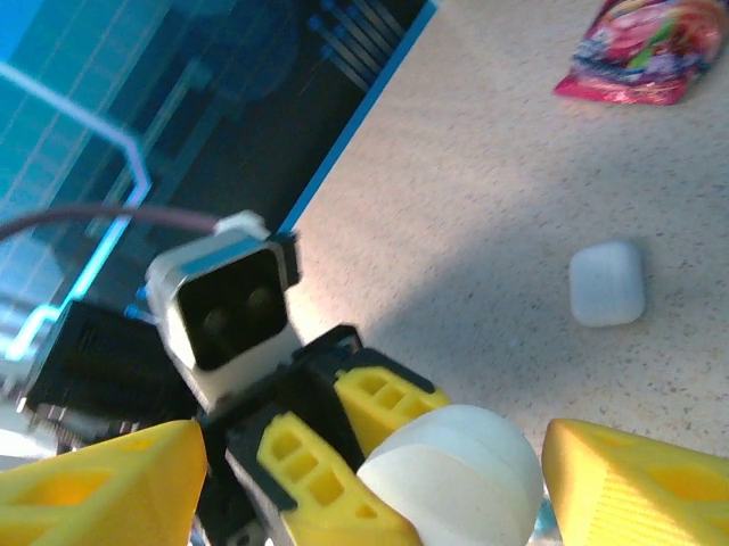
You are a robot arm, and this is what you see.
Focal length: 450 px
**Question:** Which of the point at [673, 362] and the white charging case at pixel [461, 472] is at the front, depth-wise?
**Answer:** The white charging case at pixel [461, 472].

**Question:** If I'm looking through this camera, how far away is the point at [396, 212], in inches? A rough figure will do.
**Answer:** 21 in.

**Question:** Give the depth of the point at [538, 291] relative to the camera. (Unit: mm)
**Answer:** 345 mm.

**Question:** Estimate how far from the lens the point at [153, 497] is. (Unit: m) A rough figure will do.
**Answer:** 0.07 m.

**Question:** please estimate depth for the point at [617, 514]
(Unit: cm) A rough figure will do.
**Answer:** 7 cm.

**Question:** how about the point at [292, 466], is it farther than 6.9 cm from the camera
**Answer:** Yes.

